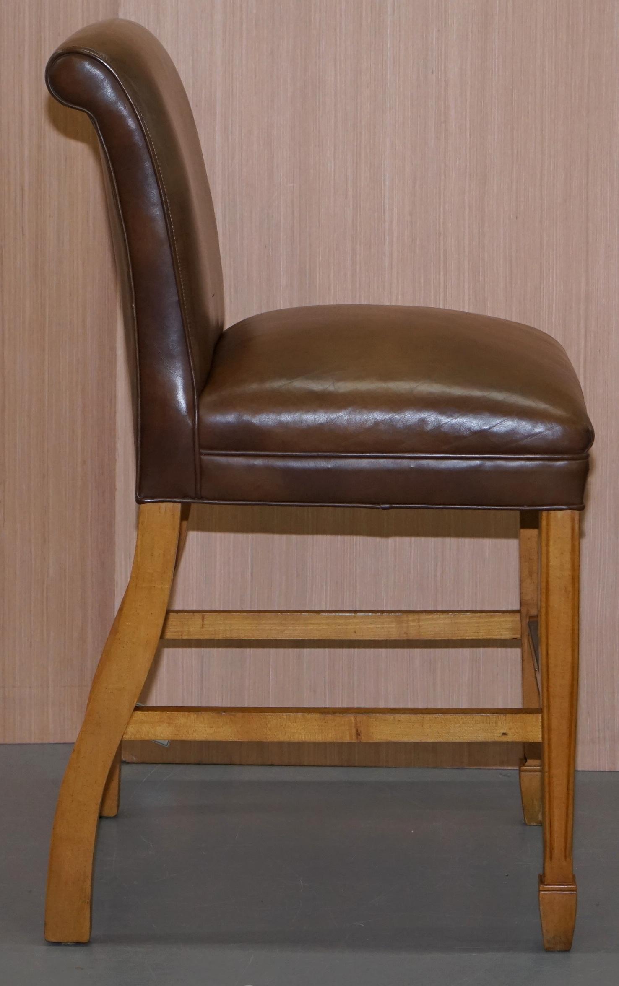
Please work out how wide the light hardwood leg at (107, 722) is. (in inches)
1.8 in
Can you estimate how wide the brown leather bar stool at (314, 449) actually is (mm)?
491 mm
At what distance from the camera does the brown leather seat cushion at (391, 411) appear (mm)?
1581 mm
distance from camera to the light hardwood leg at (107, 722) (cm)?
164.3 cm
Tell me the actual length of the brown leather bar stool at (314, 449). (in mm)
1062 mm
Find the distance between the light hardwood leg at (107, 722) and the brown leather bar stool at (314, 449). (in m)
0.367 m
